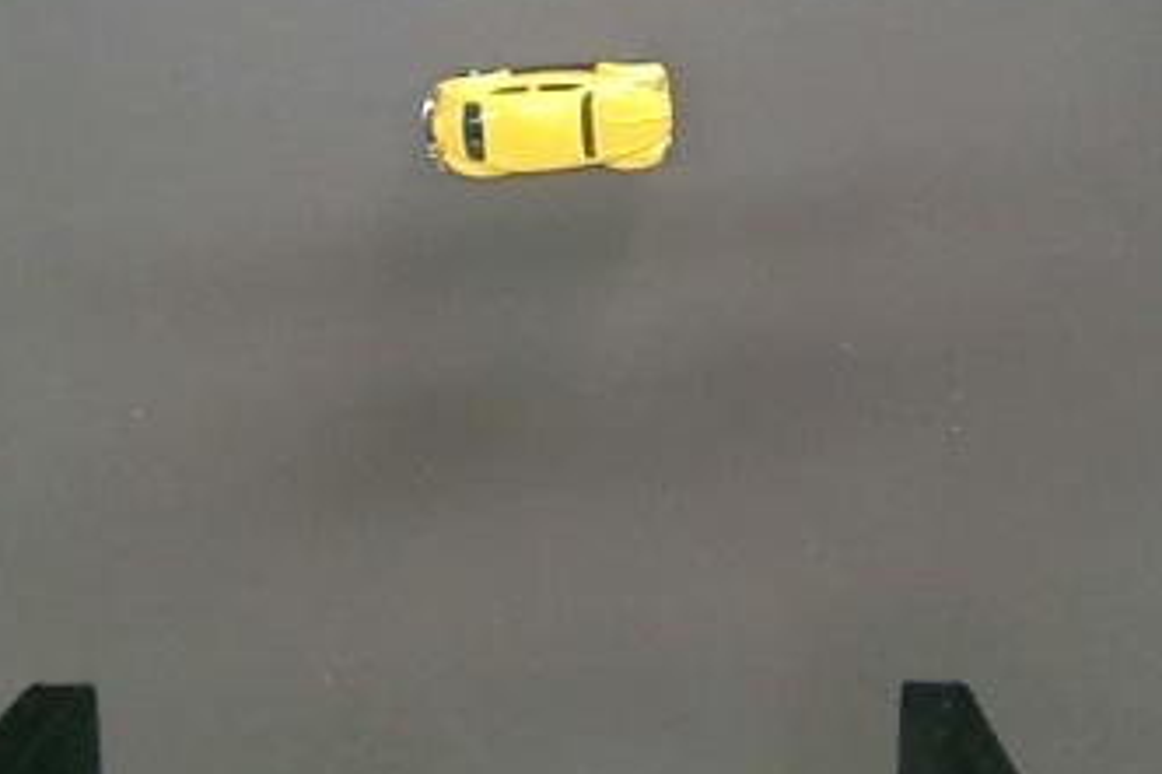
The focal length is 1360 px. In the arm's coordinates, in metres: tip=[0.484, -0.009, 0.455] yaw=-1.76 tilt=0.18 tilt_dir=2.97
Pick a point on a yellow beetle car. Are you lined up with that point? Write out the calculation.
Yellow beetle car: pixel (551, 120)
Spot straight below the gripper: (560, 60)
Error right in the picture: about -0.004 m
Error up in the picture: about -0.021 m
Picture right, in the arm's axes = (cos(yaw), sin(yaw)) = (cos(-1.76), sin(-1.76)) = (-0.188, -0.982)
Picture up, in the arm's axes = (-sin(yaw), cos(yaw)) = (0.982, -0.188)
Move = error right * picture right + error up * picture up = -0.004 * (-0.188, -0.982) + (-0.021) * (0.982, -0.188) = (-0.020, 0.008) m
Goal = tip + move = (0.484, -0.009) + (-0.020, 0.008) = (0.464, -0.001) m
Length of the move = sqrt((-0.020)^2 + 0.008^2) = 0.022 m
Lined up (within 0.02 m)? 0.022 >= 0.02, so no
